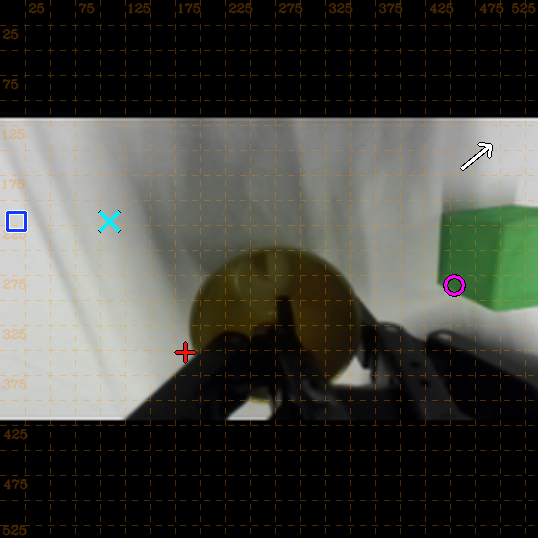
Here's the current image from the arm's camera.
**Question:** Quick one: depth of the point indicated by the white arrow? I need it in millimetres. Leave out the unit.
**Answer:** 198

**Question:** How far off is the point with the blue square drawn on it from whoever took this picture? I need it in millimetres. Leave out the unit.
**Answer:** 184

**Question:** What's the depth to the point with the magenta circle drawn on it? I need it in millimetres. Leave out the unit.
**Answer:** 205

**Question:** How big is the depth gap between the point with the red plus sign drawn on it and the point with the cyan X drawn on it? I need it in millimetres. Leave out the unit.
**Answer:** 32

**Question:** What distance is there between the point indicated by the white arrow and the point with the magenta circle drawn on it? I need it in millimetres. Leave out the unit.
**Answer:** 98

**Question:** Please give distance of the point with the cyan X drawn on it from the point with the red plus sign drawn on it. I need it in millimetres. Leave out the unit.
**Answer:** 107

